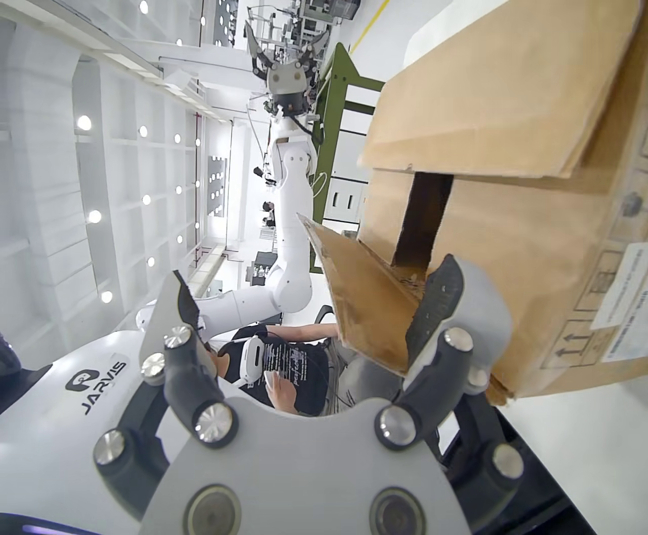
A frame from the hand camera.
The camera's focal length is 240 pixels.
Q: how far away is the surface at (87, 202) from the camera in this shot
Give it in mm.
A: I'd say 4298 millimeters.
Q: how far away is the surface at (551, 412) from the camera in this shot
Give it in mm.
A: I'd say 231 millimeters.
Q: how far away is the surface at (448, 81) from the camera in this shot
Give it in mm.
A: I'd say 190 millimeters.
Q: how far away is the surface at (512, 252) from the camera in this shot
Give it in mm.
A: I'd say 137 millimeters.
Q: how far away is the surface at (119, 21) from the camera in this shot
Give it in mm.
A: I'd say 3571 millimeters.
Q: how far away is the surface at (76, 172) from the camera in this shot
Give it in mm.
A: I'd say 3891 millimeters.
